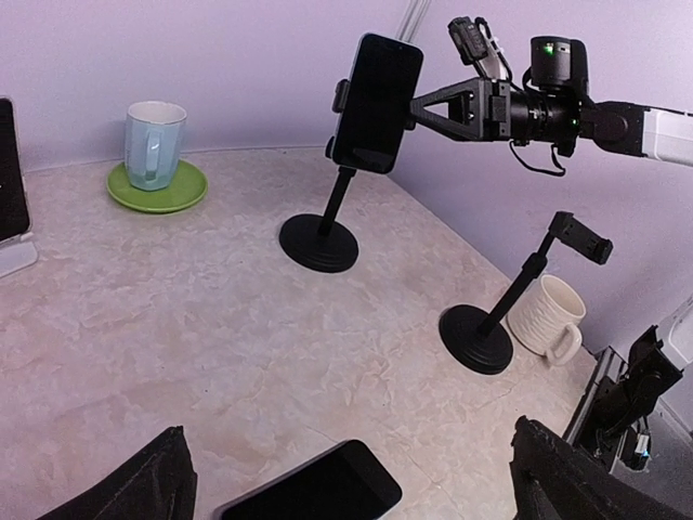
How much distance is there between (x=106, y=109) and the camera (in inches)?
19.00

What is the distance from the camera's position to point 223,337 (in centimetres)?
36.0

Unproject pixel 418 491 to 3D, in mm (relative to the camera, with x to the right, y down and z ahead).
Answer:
(64, 207, 298)

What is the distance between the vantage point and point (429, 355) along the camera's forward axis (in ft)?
1.44

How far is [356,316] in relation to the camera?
1.479 feet

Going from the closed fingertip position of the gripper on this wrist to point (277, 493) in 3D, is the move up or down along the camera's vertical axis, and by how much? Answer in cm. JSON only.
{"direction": "down", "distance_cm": 12.9}

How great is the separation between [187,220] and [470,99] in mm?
377

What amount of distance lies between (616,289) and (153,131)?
0.79 metres

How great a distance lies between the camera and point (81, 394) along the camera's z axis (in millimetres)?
253

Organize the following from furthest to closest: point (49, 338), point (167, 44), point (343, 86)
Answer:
point (167, 44), point (343, 86), point (49, 338)

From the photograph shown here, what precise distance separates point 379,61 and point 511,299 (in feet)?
1.02

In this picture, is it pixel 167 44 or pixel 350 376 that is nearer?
pixel 350 376

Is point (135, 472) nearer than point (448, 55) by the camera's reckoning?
Yes

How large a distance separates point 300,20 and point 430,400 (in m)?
0.65

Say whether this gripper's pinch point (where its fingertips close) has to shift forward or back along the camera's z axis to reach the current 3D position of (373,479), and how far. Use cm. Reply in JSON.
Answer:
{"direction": "forward", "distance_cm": 19.5}

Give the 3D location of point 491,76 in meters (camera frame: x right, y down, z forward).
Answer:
(0.159, -0.204, 0.370)

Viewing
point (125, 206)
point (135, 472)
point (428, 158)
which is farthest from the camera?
point (428, 158)

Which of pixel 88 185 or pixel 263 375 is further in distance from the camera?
pixel 88 185

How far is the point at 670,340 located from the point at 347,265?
0.43 metres

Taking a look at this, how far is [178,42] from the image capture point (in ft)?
1.61

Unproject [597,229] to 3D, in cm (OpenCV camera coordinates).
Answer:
(45.4, -5.7, 59.4)

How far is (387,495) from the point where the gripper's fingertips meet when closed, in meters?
0.24

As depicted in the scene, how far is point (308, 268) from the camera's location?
0.49 meters

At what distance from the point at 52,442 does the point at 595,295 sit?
2.657 feet

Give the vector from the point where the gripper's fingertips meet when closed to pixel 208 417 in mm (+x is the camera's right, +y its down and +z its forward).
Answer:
(-118, 81, 195)

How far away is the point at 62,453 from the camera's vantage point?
21.0 centimetres

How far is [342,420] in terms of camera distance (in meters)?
0.33
